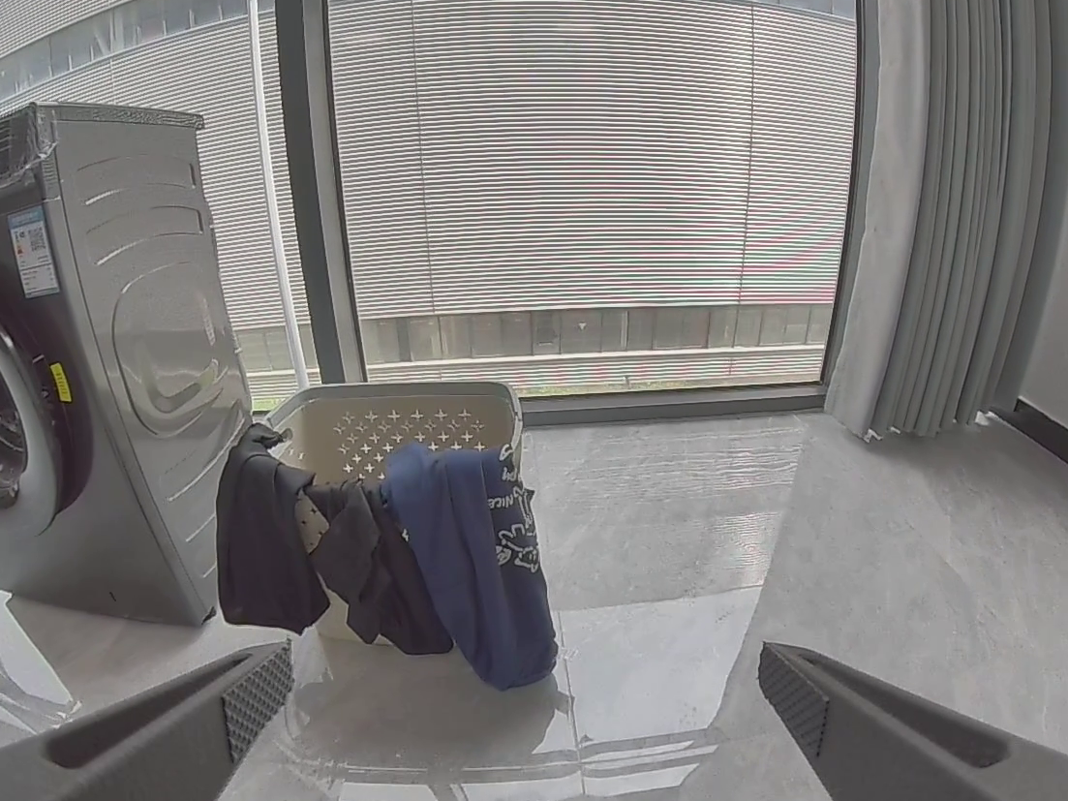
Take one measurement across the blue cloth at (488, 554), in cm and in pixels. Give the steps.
Physical size ≈ 14.7 cm
Endpoints: (426, 583), (534, 534)
Size in pixels = √((534 - 426)² + (583 - 534)²) = 119 px
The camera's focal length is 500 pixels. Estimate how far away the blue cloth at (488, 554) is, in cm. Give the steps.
Distance from the camera = focal length · physical size / size in pixels = 500 · 14.7 / 119 = 61.8 cm
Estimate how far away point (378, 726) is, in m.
0.613
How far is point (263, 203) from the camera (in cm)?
118.1
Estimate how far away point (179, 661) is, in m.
0.687
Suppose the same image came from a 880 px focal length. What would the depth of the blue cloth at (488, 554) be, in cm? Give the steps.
Distance from the camera = focal length · physical size / size in pixels = 880 · 14.7 / 119 = 108.7 cm
